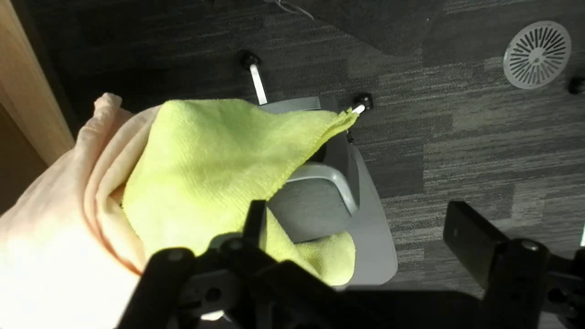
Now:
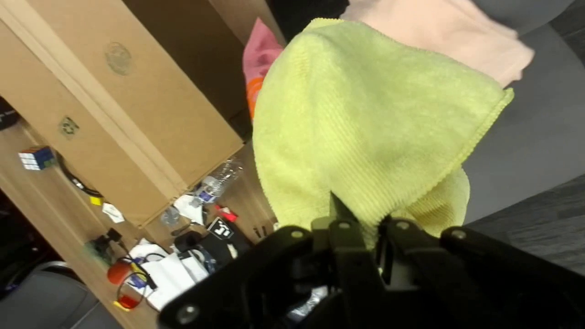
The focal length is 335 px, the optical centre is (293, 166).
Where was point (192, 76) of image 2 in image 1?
out of view
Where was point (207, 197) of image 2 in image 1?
out of view
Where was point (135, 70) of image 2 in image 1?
out of view
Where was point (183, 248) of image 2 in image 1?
out of view
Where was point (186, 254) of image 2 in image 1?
out of view
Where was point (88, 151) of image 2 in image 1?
out of view
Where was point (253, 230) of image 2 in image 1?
out of view
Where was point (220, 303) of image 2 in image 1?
on the gripper
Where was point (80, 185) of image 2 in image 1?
out of view
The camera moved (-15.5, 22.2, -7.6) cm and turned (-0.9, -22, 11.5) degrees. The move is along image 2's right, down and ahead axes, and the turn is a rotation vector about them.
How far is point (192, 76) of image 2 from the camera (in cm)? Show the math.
Same point in image 1: out of view, so can't triangulate
Estimated depth ≈ 54.1 cm
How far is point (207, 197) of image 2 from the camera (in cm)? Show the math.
Same point in image 1: out of view, so can't triangulate
Estimated depth ≈ 95.7 cm
